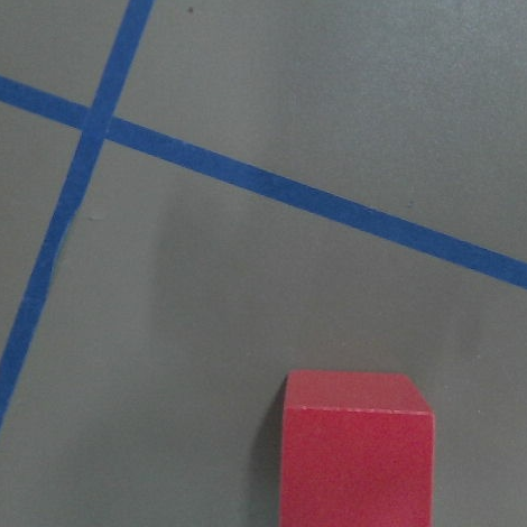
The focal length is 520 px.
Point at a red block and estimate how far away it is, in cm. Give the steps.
Location: (359, 428)
Edges: (283, 448), (432, 452)
Apparent span = sqrt((432 - 283)^2 + (452 - 448)^2) = 149 px
Physical span ≈ 4.8 cm
Distance = focal length * physical span / apparent span = 520 * 4.8 / 149 = 16.8 cm
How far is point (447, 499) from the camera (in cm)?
21.7
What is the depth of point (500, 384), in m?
0.215
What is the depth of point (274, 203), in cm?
21.5
